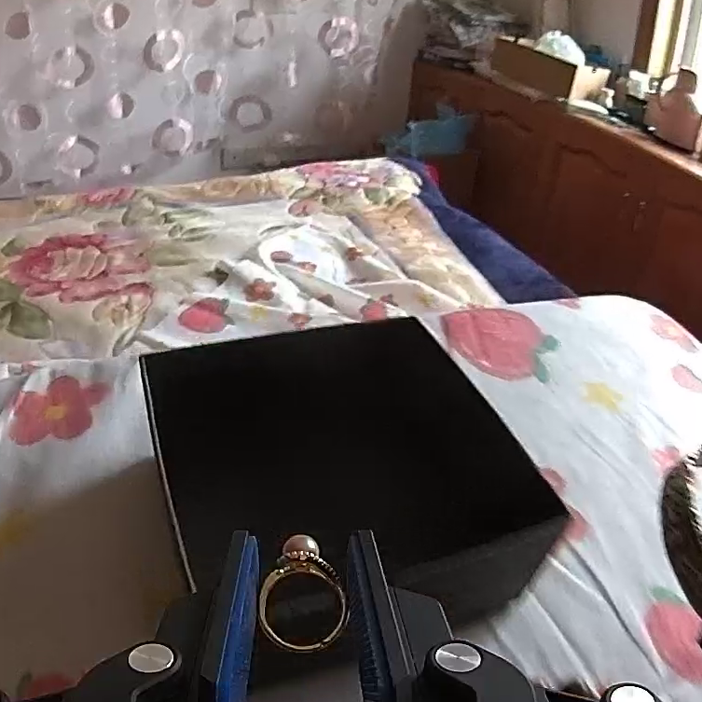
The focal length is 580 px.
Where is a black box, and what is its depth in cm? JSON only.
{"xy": [338, 430], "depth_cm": 25.1}
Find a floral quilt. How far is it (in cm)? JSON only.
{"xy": [74, 274], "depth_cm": 92.4}
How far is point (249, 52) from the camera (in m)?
1.71
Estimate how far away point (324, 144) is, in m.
2.00
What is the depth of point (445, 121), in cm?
166.7
